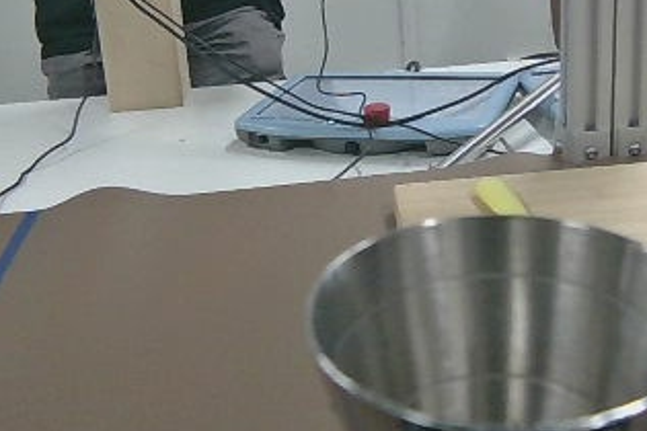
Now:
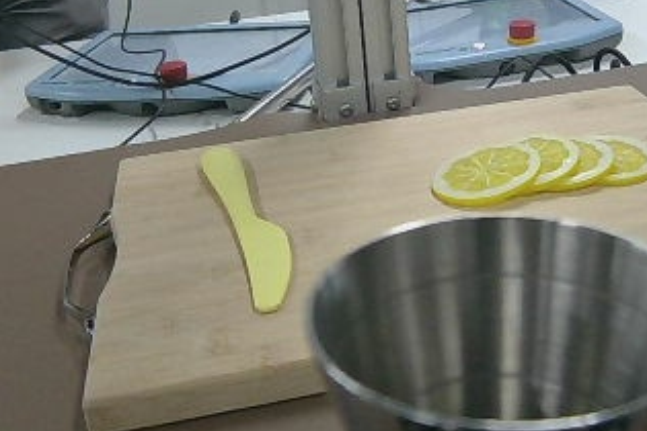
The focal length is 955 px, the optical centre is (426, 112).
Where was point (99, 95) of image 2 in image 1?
[307, 131]
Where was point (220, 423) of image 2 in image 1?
hidden
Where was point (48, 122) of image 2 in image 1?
[255, 154]
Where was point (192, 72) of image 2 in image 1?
[394, 115]
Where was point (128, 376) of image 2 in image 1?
hidden
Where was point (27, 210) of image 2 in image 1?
[311, 225]
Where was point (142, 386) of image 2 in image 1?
hidden
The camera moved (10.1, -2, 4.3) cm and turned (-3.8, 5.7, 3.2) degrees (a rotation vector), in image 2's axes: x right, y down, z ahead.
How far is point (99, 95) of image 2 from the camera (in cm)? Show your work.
Same point in image 1: (307, 131)
Lens distortion: small
With the camera's turn undone = (307, 131) rotated by (3.8, -5.7, -3.2) degrees = (208, 77)
Parallax in x = 208 - 99 = 109 px
Pixels from centre = 208 - 426 = -218 px
Depth = (focal length * move right - pixels from centre * move ahead) / parallax = (955 * 10.1 - (-218) * 4.3) / 109 = (9645.5 - (-937.4)) / 109 = 10582.9 / 109 = 97.1 cm
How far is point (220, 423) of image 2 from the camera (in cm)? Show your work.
Same point in image 1: hidden, so can't triangulate
Depth by eye ~ 36.4 cm
